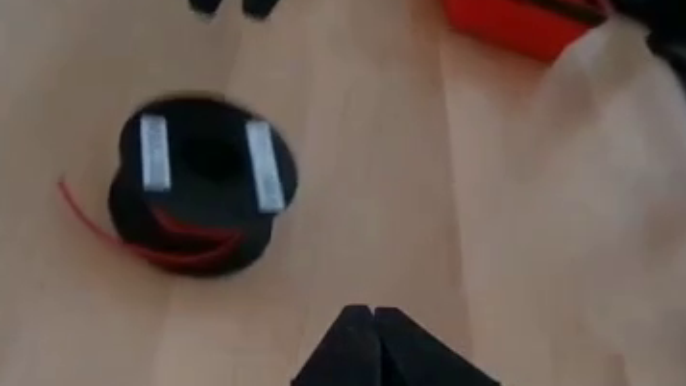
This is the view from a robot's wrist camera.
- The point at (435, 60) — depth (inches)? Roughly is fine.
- Estimated at 16 in.
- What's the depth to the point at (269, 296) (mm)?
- Somewhere near 244 mm.
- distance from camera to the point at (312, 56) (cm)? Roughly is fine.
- The point at (312, 56) sits about 36 cm away.
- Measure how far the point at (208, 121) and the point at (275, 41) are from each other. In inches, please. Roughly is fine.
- It comes to 5 in.
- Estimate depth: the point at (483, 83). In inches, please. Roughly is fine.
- Roughly 17 in.
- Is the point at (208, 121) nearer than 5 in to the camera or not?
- No.
